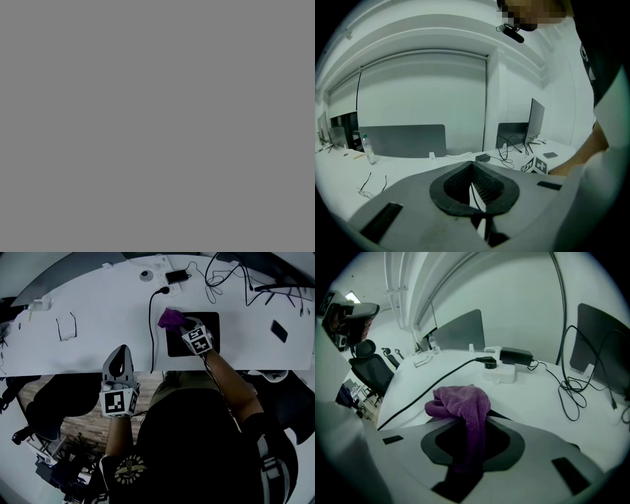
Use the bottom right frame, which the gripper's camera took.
Query: Tell me how far into the scene pixel (x=439, y=343) sits, measured from the camera. Round it. Tell me briefly.
Result: Pixel (x=439, y=343) lies at roughly 0.82 m from the camera.
Query: Is pixel (x=419, y=408) more distant from the camera than 0.31 m? Reply YES or NO.
Result: NO.
Query: What's the distance from my viewpoint to pixel (x=495, y=331)? Round it. Tell me briefly.
Result: Relative to the camera, pixel (x=495, y=331) sits at a depth of 0.58 m.
Query: distance from pixel (x=459, y=328) to pixel (x=452, y=358)? Round it. Tell me briefly.
Result: The actual distance between pixel (x=459, y=328) and pixel (x=452, y=358) is close to 0.23 m.
Query: Compute the norm of the vector from pixel (x=419, y=408) to pixel (x=463, y=323). Round it. Tell me briefly.
Result: Taking depth into account, pixel (x=419, y=408) and pixel (x=463, y=323) are 0.52 m apart.
Query: Pixel (x=439, y=343) from pixel (x=424, y=327), distance? Round it. Tell me briefly.
Result: Pixel (x=424, y=327) lies at a distance from pixel (x=439, y=343) of about 1.74 m.
